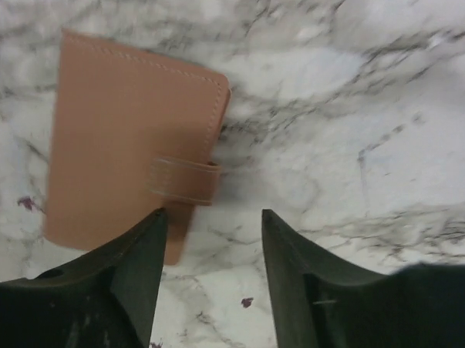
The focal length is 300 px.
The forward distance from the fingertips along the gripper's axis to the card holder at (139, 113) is 3.0 centimetres.
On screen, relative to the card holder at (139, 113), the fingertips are lower.
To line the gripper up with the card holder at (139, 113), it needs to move 3.4 centimetres left.
